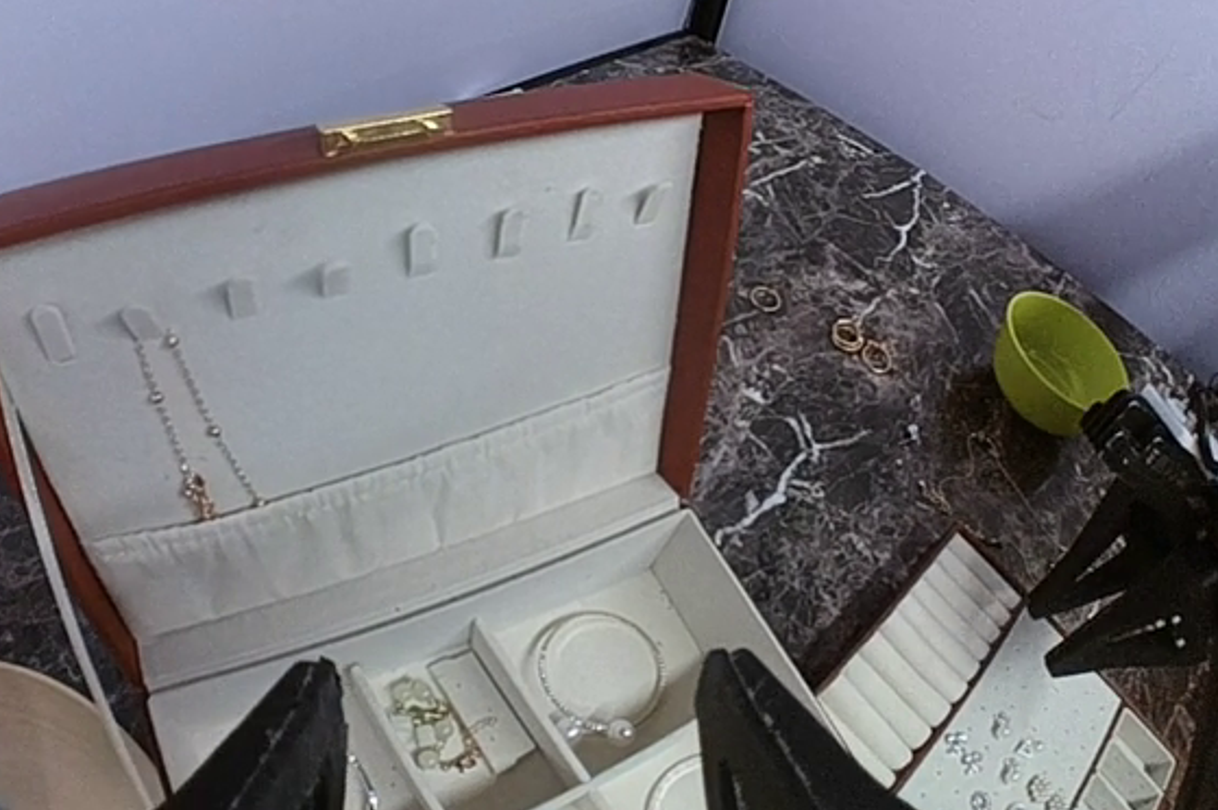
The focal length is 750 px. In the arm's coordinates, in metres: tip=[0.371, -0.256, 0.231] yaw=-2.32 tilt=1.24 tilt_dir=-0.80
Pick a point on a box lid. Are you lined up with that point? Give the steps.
Box lid: at (445, 338)
Spot straight below the gripper: below the picture
Error right in the picture: about -0.013 m
Error up in the picture: about 0.126 m
Picture right, in the arm's axes = (cos(yaw), sin(yaw)) = (cos(-2.32), sin(-2.32)) = (-0.681, -0.732)
Picture up, in the arm's axes = (-sin(yaw), cos(yaw)) = (0.732, -0.681)
Move = error right * picture right + error up * picture up = -0.013 * (-0.681, -0.732) + 0.126 * (0.732, -0.681) = (0.101, -0.076) m
Goal = tip + move = (0.371, -0.256) + (0.101, -0.076) = (0.472, -0.332) m
Distance to move = sqrt(0.101^2 + (-0.076)^2) = 0.126 m
Lined up (within 0.02 m)? 0.126 >= 0.02, so no
